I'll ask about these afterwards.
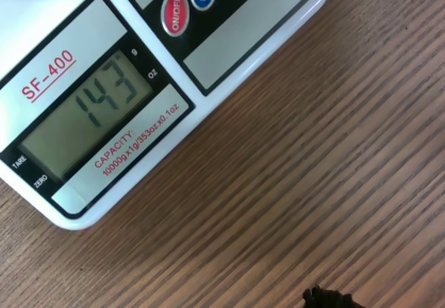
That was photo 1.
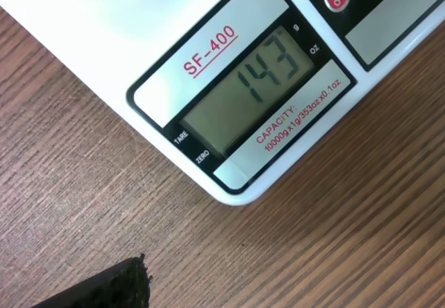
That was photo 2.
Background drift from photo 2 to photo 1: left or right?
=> Left
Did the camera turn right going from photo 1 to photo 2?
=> No
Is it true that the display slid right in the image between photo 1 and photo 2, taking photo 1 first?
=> Yes
